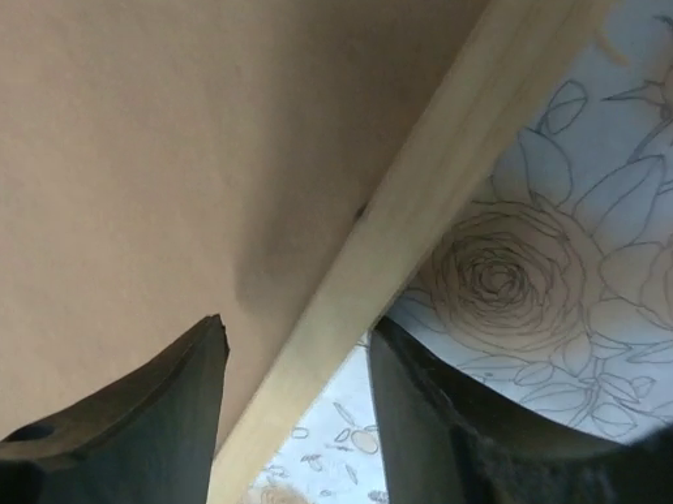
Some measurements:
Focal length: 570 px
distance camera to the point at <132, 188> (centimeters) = 16.8
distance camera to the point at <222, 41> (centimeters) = 13.1
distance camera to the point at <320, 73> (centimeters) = 12.4
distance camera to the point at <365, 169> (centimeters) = 13.0
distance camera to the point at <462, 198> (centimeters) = 12.1
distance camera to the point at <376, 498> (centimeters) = 18.8
